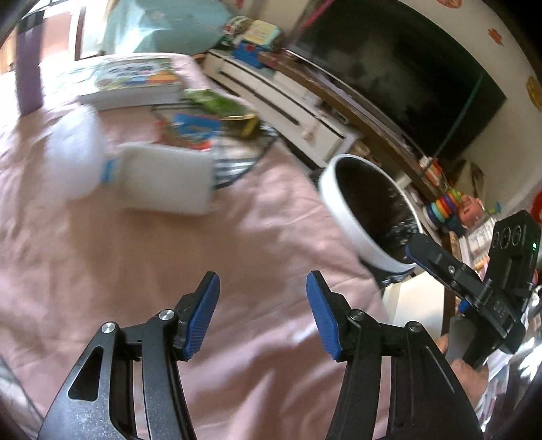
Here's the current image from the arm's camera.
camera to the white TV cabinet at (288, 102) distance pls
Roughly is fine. About 1.02 meters.
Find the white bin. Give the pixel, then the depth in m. (346, 217), 0.22 meters
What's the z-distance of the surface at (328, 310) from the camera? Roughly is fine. About 0.08 meters.
